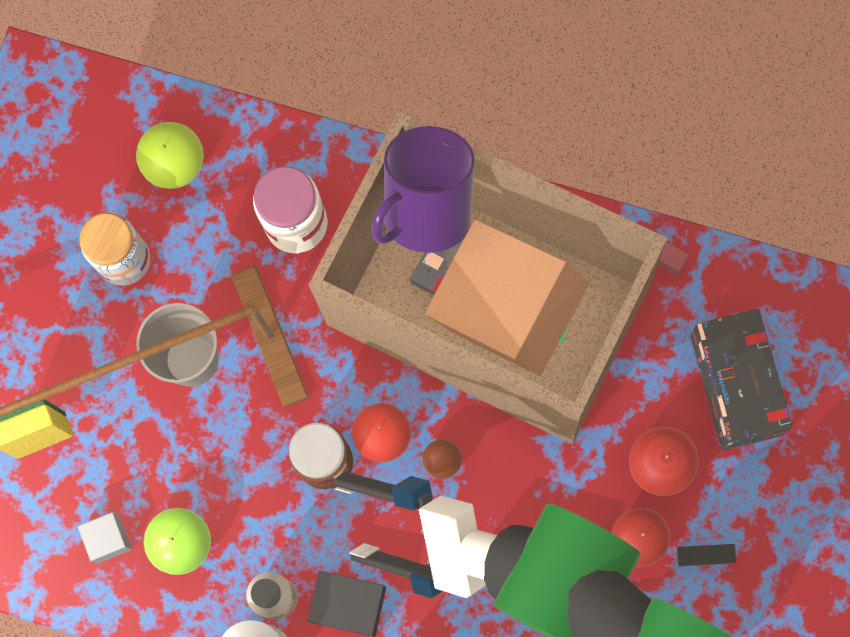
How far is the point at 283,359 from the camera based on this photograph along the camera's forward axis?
7.216ft

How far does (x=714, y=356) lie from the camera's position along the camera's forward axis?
212.1 centimetres

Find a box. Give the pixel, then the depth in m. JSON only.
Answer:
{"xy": [740, 379], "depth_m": 2.115}

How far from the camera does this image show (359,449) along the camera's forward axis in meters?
2.151

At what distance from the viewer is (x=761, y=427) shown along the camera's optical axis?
2.105 m

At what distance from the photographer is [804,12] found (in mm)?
2961

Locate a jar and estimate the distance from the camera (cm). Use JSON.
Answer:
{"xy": [290, 209], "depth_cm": 211.1}

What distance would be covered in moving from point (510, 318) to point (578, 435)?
0.763ft

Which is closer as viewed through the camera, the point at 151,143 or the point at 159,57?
the point at 151,143

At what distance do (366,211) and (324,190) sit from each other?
0.199 meters

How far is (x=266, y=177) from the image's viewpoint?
2118 mm

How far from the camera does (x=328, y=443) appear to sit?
6.833 ft

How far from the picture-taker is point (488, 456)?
218.3 centimetres

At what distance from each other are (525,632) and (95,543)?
0.470 meters

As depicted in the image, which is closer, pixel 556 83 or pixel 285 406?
pixel 285 406

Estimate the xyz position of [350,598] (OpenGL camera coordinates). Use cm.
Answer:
(-7.8, -29.5, -211.2)

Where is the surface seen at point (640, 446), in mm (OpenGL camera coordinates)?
(228, -136, -2123)

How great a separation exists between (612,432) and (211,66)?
107.5cm

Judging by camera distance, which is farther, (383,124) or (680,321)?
(383,124)
